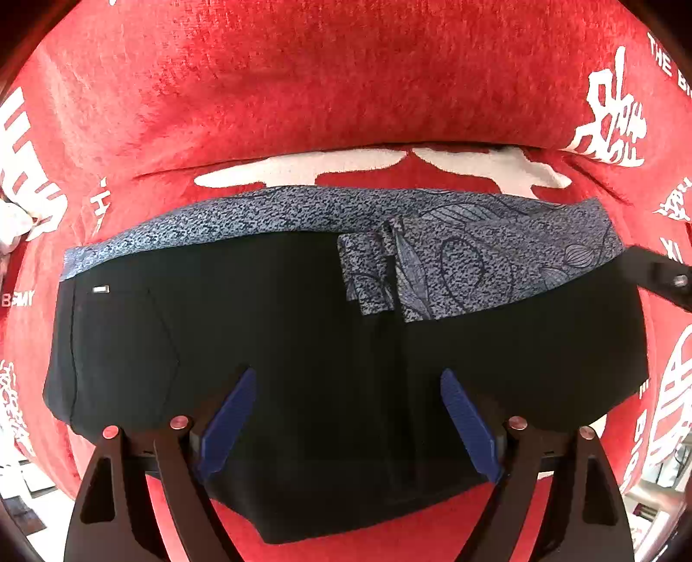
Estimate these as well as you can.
Q: how far away is point (x=191, y=295) from the camera in this shot
Reply in plain English.
A: The camera is 0.148 m from point (x=191, y=295).
Q: Any black pants in view? Reply YES or NO.
A: YES
Q: Locate a grey-blue patterned waistband and estimate the distance from the camera (m).
A: (x=303, y=212), 0.148 m
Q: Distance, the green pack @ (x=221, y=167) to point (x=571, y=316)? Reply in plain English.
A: I'd need a view that shows the green pack, and this one doesn't.
